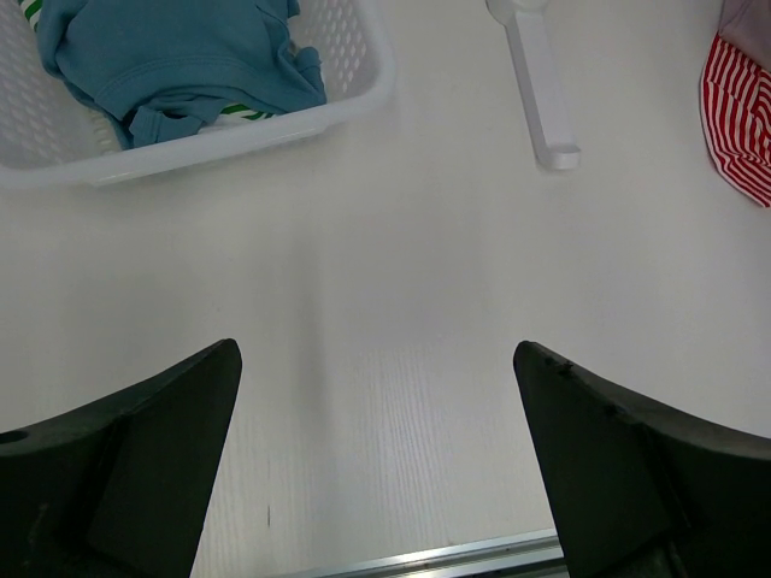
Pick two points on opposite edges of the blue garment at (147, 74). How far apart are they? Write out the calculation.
Physical span ≈ 18.2 cm
Endpoints: (51, 74), (319, 74)
Span in pixels = 319 - 51 = 268 px
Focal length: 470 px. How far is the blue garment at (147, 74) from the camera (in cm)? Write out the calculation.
Distance = focal length × physical span / span in pixels = 470 × 18.2 / 268 = 31.9 cm
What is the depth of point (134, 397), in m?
0.095
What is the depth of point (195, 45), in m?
0.308
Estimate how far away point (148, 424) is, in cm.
9.0
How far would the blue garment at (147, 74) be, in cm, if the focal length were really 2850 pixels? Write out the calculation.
Distance = focal length × physical span / span in pixels = 2850 × 18.2 / 268 = 193.5 cm
